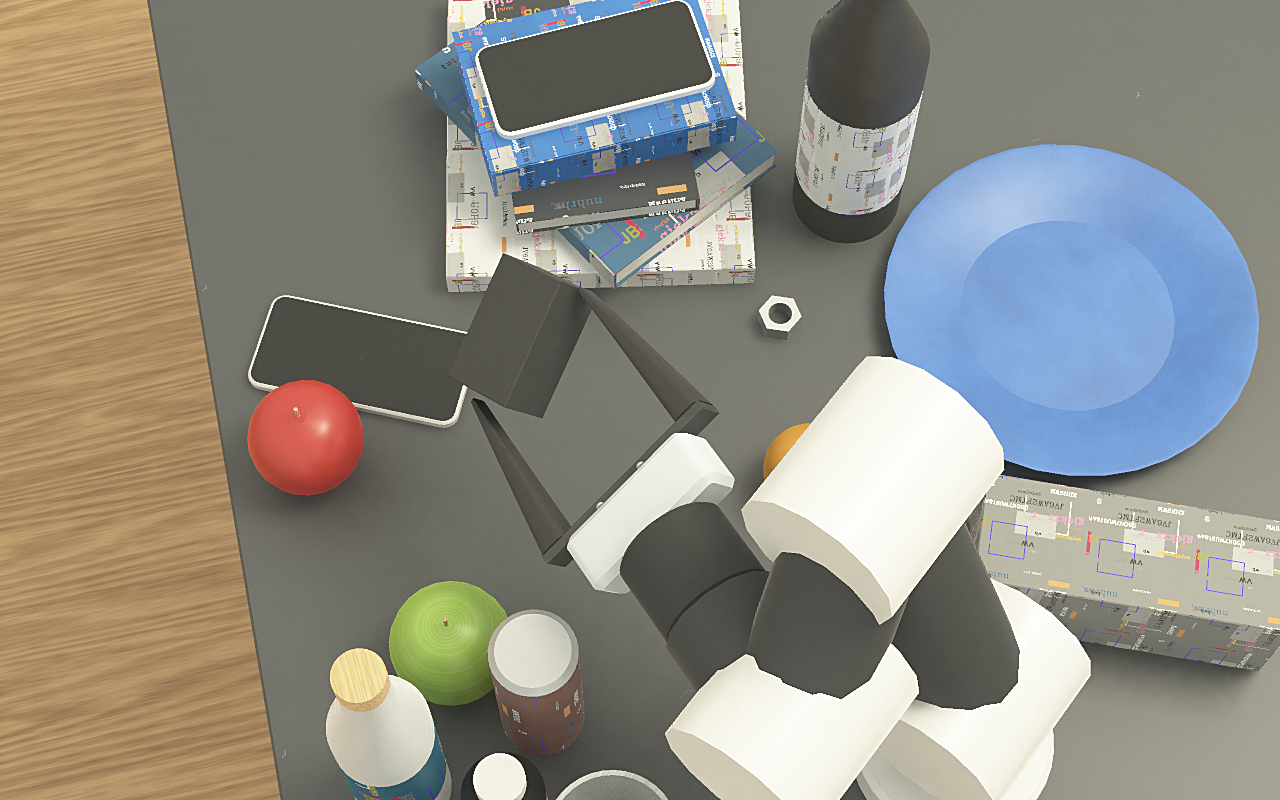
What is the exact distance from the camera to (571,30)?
57.31 inches

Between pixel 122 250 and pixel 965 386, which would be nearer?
pixel 965 386

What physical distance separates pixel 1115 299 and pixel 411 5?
0.559m

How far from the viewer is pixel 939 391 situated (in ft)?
3.508

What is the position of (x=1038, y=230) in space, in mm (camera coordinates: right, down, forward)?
(281, -119, 1496)

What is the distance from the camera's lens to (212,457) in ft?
6.934

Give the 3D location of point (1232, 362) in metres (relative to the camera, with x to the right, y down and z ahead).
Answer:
(0.401, -0.025, 1.439)

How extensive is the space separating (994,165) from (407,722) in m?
0.606

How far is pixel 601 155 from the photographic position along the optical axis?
1.434 m

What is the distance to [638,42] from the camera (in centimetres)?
145.1

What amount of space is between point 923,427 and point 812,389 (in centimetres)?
38.9

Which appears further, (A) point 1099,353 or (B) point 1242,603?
(A) point 1099,353

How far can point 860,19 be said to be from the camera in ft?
4.246

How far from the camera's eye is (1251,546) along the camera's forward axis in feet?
4.322

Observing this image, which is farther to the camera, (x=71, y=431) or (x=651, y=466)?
(x=71, y=431)

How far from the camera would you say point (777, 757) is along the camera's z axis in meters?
1.081

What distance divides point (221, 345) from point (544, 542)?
355 mm
